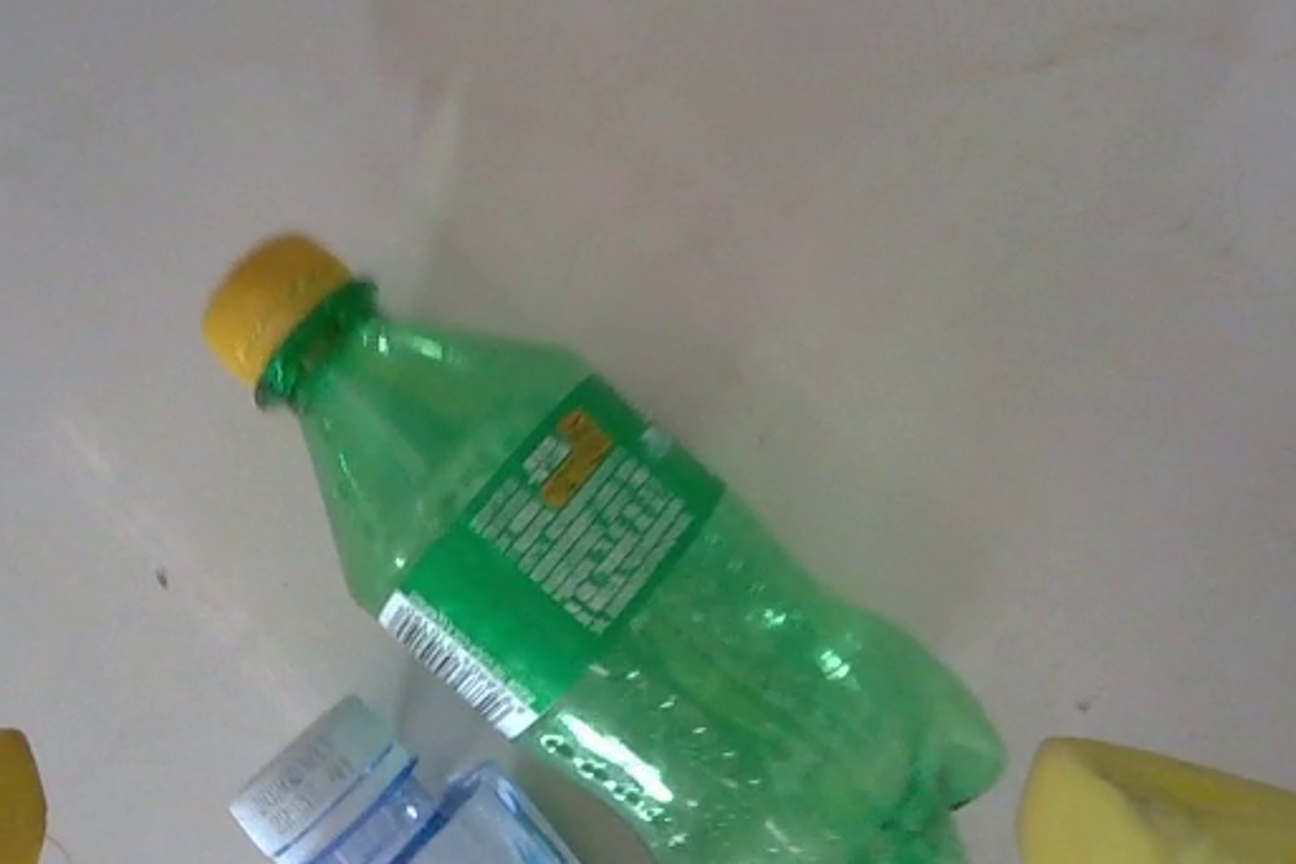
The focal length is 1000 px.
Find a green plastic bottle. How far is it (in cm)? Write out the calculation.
Pixel: (554, 554)
Endpoints: (480, 712), (703, 467)
Size in pixels = √((703 - 480)² + (712 - 467)²) = 331 px
Actual size ≈ 5.5 cm
Distance = focal length × actual size / size in pixels = 1000 × 5.5 / 331 = 16.6 cm
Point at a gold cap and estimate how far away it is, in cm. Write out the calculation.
Pixel: (289, 274)
Endpoints: (218, 354), (316, 245)
Size in pixels = √((316 - 218)² + (354 - 245)²) = 147 px
Actual size ≈ 2.7 cm
Distance = focal length × actual size / size in pixels = 1000 × 2.7 / 147 = 18.4 cm
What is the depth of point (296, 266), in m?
0.179
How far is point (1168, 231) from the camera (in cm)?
19.9
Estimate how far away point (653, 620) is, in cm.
15.4
